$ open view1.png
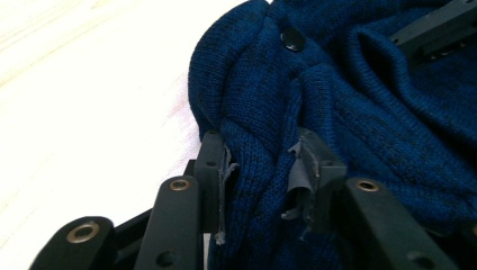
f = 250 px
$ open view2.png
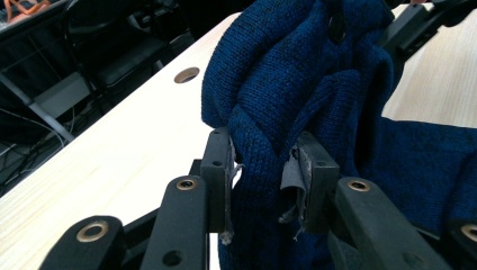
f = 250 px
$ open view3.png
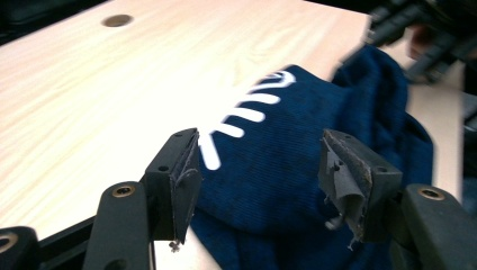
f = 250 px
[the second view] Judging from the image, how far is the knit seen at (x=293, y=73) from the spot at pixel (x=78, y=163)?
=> about 0.371 metres
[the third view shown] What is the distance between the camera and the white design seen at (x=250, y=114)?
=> about 0.241 metres
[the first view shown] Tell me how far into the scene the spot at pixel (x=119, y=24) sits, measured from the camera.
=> about 0.150 metres
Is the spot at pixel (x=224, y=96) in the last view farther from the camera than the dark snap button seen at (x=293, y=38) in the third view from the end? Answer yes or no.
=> yes
